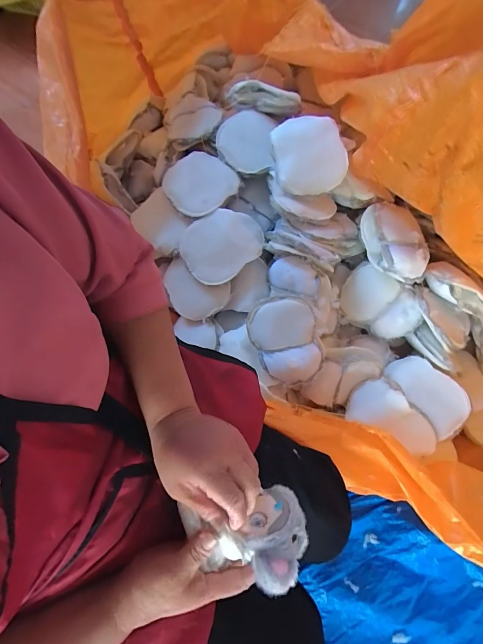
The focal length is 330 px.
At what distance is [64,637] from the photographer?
29.7 centimetres

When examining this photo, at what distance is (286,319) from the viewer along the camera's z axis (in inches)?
26.00

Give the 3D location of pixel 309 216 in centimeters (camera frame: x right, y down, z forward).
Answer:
(14.4, -22.2, 68.8)

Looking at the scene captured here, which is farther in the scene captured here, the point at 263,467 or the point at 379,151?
the point at 379,151

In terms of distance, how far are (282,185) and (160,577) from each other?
65.5cm

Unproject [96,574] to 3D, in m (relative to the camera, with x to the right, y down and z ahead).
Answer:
(-0.149, 0.259, 0.335)

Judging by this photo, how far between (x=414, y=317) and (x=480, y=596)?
57.1cm

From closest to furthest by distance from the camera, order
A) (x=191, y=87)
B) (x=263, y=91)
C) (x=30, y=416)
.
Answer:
(x=30, y=416)
(x=263, y=91)
(x=191, y=87)

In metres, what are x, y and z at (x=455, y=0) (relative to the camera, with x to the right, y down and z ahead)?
(0.239, -0.357, 0.363)

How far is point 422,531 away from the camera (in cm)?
66.2

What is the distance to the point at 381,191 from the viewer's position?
0.700 m

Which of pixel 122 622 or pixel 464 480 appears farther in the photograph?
pixel 464 480

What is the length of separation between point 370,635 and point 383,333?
0.599 meters

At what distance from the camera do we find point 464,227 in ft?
1.689

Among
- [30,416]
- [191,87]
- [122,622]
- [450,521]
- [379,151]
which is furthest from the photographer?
[191,87]

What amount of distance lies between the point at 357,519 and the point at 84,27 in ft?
3.659

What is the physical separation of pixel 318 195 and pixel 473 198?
0.958ft

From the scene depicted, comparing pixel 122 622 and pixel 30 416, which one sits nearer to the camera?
pixel 30 416

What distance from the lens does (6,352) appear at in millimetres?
206

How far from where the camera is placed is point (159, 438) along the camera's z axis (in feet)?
1.100

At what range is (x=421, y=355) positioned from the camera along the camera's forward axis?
711 mm

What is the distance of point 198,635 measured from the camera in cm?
36.1

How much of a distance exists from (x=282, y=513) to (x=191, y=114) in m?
0.832
